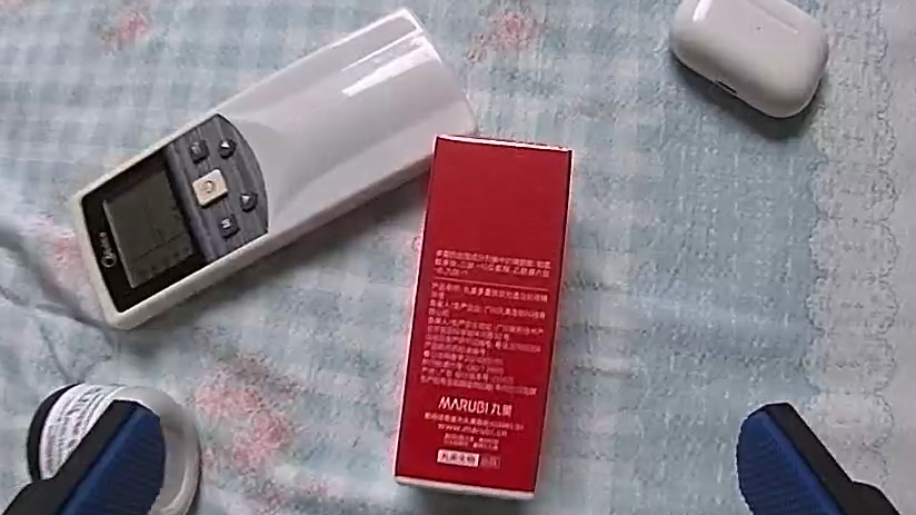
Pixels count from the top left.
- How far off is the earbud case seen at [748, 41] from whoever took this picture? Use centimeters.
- ~21.4cm.
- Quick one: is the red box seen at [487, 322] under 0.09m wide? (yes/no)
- Yes.
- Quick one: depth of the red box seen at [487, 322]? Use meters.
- ~0.188m.
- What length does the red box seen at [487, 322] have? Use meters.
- ~0.099m.
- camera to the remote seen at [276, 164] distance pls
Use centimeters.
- ~22.6cm.
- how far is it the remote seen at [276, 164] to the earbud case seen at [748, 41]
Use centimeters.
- ~16.7cm.
